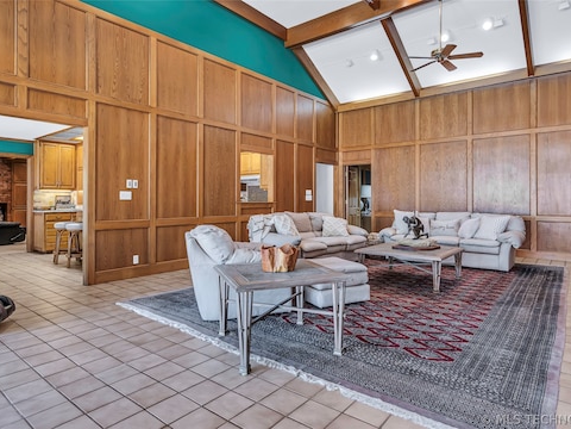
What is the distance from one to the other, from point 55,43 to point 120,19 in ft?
3.31

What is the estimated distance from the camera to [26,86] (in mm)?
4182

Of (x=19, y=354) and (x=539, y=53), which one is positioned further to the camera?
(x=539, y=53)

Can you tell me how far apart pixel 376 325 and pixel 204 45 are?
5.32 metres

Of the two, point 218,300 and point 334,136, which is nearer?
point 218,300

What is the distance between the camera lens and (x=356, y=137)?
922 cm

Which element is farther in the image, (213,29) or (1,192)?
(1,192)

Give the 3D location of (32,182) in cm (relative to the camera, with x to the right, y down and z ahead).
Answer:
(-558, -70, 809)

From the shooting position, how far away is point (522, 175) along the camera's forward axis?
7.02 meters

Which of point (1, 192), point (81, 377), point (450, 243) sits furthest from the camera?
point (1, 192)

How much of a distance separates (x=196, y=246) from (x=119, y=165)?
2564 millimetres

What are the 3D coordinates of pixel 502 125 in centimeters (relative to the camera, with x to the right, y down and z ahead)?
(443, -181, 723)

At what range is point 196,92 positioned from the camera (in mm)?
6006

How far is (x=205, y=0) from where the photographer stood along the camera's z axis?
20.0 ft

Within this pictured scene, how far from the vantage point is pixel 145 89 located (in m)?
5.34

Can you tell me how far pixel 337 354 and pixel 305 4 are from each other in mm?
6550

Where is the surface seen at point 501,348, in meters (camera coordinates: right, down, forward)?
(1.61, 1.00, 2.64)

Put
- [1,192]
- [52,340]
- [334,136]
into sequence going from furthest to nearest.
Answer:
1. [1,192]
2. [334,136]
3. [52,340]

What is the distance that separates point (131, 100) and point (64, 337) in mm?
3457

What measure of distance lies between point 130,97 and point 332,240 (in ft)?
12.1

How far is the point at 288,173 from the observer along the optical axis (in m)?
7.90

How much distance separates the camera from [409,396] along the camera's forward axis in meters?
1.98

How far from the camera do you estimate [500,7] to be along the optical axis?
19.5 feet
